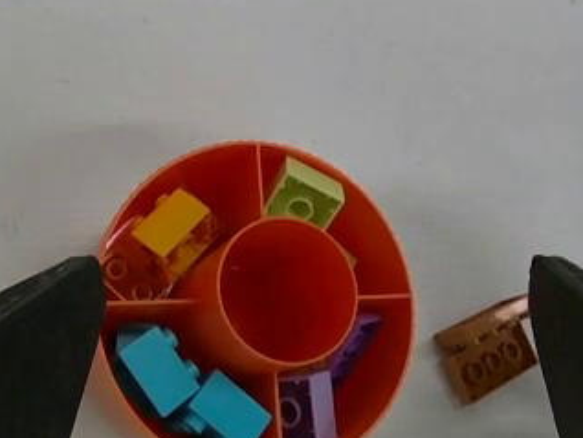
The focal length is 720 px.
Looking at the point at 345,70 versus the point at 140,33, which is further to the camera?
the point at 345,70

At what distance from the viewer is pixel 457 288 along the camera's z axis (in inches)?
18.58

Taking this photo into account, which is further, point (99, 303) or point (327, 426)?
point (327, 426)

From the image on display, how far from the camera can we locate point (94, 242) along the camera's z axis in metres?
0.388

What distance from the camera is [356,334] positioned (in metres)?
0.344

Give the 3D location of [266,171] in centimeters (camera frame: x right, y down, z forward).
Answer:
(-1.1, -2.3, 34.4)

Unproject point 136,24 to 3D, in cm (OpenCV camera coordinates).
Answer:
(-9.2, -11.7, 43.3)

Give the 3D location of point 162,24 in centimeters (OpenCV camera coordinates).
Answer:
(-7.8, -11.9, 44.0)

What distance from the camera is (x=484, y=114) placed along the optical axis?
525mm

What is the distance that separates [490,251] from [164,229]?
0.852 ft

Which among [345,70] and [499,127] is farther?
[499,127]

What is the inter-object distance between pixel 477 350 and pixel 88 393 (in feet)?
0.765

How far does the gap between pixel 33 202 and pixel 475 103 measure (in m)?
0.316

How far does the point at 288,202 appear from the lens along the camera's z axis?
338mm

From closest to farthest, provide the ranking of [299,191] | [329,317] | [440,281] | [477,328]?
1. [329,317]
2. [299,191]
3. [477,328]
4. [440,281]

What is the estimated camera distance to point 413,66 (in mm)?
510

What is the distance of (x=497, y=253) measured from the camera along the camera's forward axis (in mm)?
493

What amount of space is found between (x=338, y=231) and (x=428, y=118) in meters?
0.165

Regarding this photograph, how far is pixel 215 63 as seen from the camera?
44.7 centimetres

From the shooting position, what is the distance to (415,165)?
486 mm

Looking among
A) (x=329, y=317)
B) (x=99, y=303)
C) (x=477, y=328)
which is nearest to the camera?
(x=99, y=303)

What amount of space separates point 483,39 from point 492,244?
0.547 ft

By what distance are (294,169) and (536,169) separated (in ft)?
0.875
